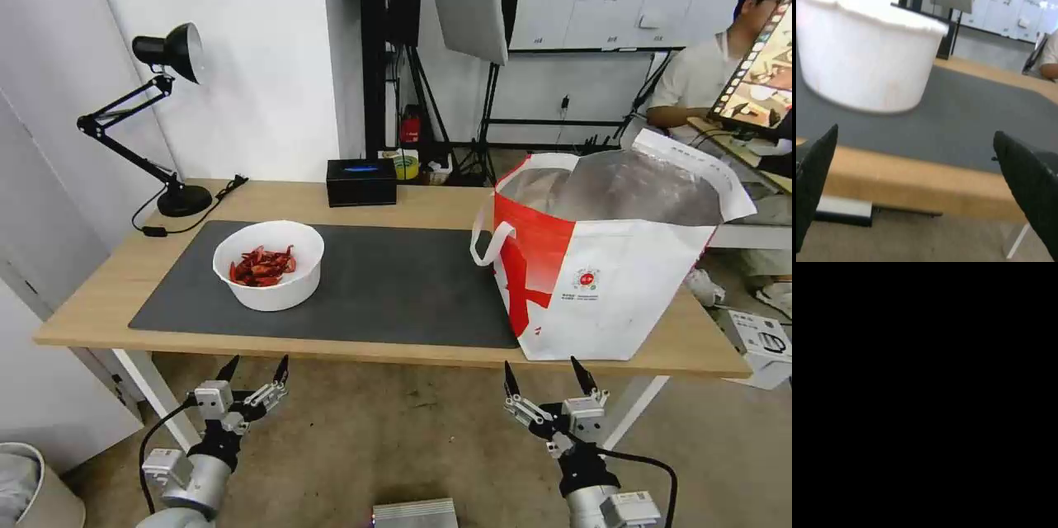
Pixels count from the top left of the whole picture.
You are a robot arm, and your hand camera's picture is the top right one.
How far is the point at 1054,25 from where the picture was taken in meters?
3.03

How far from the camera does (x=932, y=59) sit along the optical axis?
0.942 ft

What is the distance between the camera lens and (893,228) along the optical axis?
1.12 metres

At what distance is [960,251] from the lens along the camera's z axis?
115.6cm

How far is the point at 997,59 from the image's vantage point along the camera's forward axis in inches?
125.78

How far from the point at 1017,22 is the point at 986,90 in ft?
9.14

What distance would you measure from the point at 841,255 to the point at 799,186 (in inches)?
39.39

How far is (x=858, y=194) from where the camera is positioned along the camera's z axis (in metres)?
0.19

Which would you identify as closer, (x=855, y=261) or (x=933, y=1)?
(x=855, y=261)

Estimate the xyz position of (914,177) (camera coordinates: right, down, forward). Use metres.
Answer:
(-0.013, 0.034, 0.202)

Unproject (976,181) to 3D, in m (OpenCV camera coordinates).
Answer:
(0.052, 0.041, 0.226)

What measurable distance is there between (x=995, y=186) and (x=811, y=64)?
237mm

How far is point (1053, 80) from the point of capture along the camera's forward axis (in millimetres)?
1976

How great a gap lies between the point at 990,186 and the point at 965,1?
173.3cm

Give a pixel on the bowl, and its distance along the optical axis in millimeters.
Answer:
[866, 57], 220 millimeters

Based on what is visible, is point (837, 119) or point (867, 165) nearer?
point (867, 165)

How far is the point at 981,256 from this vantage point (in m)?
1.18

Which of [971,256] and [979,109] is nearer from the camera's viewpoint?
[979,109]
